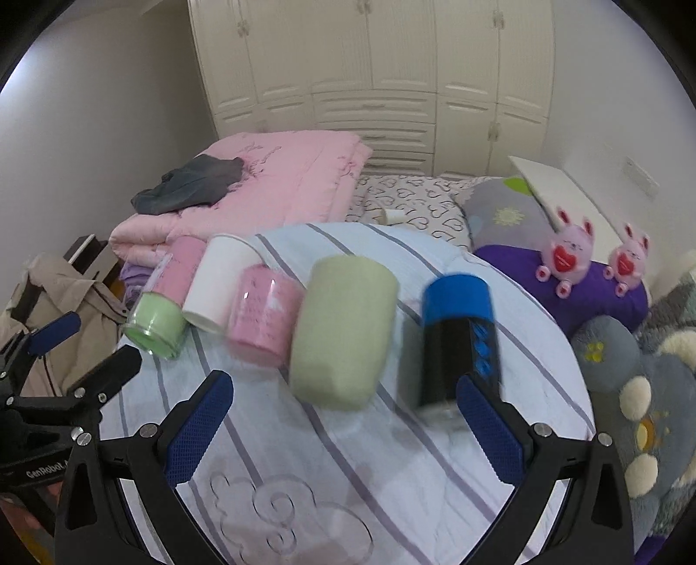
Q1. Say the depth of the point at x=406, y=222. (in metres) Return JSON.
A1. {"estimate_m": 1.056}

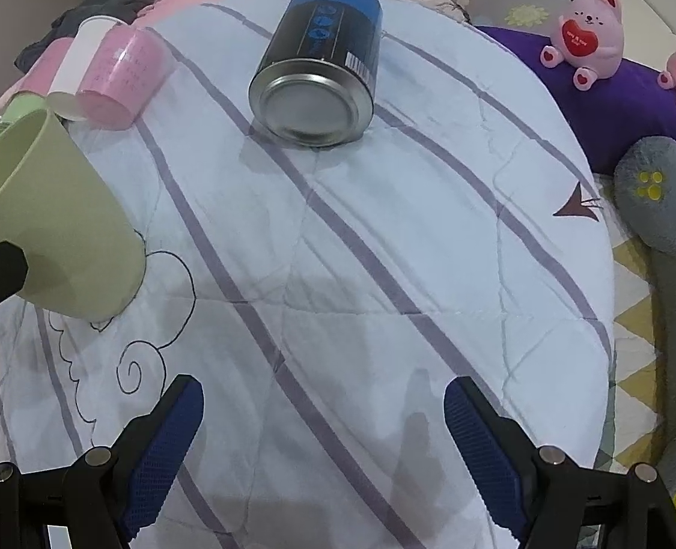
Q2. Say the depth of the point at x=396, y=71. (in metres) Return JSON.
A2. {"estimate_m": 0.217}

